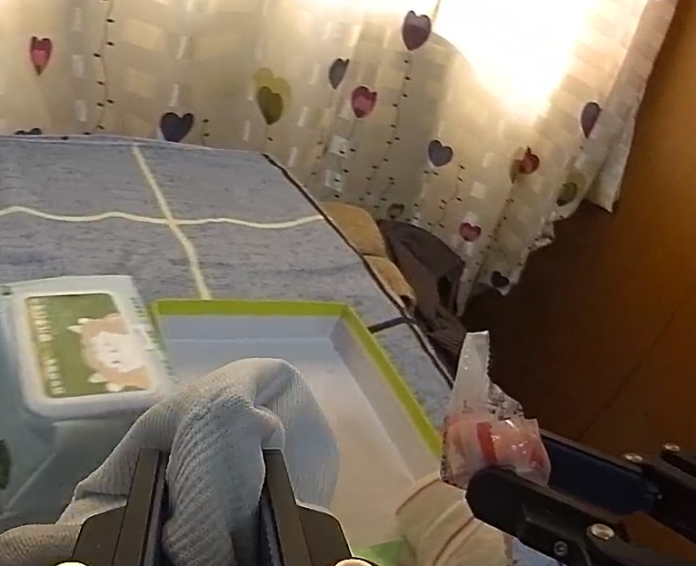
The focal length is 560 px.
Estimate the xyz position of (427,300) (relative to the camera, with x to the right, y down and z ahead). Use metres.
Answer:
(0.133, 0.027, 0.926)

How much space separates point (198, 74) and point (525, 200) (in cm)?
62.1

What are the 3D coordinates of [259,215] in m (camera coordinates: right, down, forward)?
(-0.086, -0.067, 0.545)

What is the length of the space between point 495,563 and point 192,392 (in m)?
0.220

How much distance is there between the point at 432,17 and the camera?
2.696 ft

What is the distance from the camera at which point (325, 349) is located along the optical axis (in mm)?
417

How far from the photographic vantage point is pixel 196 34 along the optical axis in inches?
23.70

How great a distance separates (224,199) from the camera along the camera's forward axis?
21.63 inches

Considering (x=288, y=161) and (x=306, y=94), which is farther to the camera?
(x=288, y=161)

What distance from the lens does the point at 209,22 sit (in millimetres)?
602

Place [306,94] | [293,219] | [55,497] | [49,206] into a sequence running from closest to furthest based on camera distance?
[55,497], [49,206], [293,219], [306,94]

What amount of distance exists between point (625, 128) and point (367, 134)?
1.634 feet

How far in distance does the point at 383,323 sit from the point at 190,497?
1.218ft

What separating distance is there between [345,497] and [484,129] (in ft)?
2.494

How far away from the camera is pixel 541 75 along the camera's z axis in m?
0.871

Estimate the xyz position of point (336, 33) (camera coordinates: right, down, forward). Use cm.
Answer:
(0.0, -32.0, 67.3)

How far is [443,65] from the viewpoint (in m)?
0.870

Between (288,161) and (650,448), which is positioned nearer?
(288,161)

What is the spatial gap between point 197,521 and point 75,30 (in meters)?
0.646

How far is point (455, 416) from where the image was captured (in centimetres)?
17.9

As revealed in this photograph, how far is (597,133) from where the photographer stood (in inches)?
35.31

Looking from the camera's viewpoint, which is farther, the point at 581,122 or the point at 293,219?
the point at 581,122

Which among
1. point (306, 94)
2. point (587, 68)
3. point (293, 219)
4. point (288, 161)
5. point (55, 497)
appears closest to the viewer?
point (55, 497)
